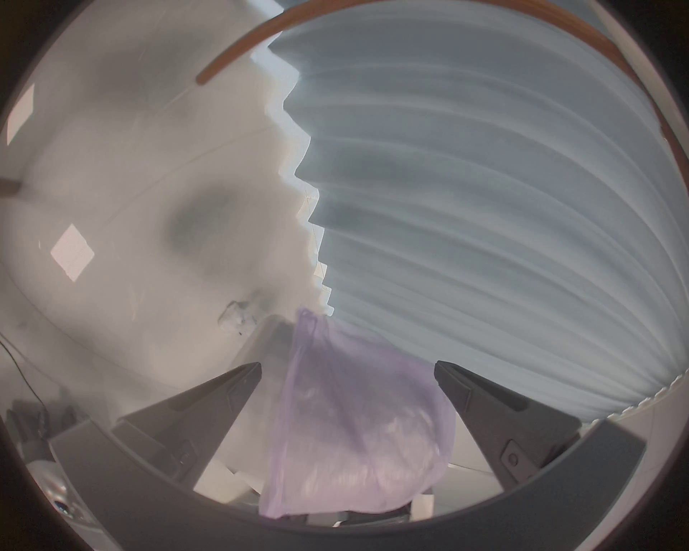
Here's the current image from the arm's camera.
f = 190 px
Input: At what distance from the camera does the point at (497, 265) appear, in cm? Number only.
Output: 46.6
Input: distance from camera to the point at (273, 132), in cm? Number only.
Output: 44.6
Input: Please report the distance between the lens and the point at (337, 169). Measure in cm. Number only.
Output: 50.1
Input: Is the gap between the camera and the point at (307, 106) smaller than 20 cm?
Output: No
